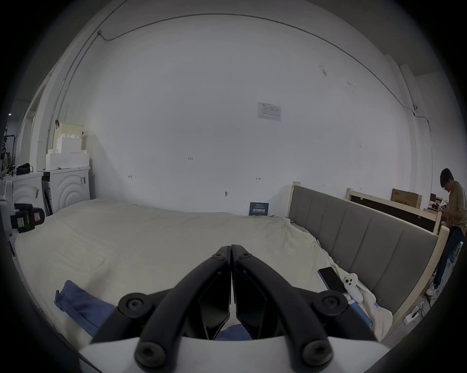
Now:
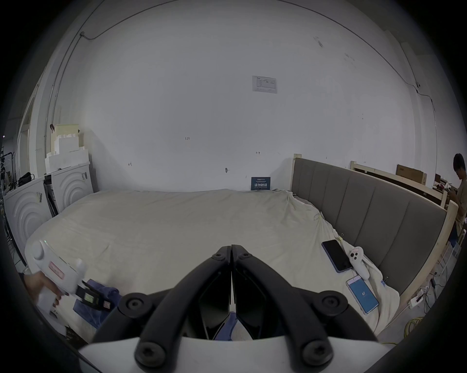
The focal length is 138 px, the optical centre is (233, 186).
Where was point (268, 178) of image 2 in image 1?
[267, 204]
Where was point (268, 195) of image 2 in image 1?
[266, 220]
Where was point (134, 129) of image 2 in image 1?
[138, 142]
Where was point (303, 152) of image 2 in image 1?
[302, 181]
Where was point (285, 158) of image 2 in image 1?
[284, 185]
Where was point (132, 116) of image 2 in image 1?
[138, 128]
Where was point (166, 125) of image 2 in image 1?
[171, 143]
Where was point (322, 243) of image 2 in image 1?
[319, 270]
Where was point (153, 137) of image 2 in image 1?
[156, 153]
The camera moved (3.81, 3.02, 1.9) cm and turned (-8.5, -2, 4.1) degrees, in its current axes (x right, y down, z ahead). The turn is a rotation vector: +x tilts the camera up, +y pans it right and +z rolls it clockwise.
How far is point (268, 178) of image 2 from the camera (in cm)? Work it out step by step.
Match in image 1: (267, 204)
Lens distortion: small
Corrected for the turn = (267, 204) rotated by (8.5, 2, -4.1) degrees = (272, 181)
Disparity in x = 272 − 268 = 4 px, too small to triangulate
Depth by eye ≈ 122.3 cm
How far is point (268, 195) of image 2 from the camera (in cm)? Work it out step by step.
Match in image 1: (266, 220)
Lens distortion: small
Corrected for the turn = (266, 220) rotated by (8.5, 2, -4.1) degrees = (272, 197)
Disparity in x = 272 − 268 = 4 px, too small to triangulate
Depth by eye ≈ 104.9 cm
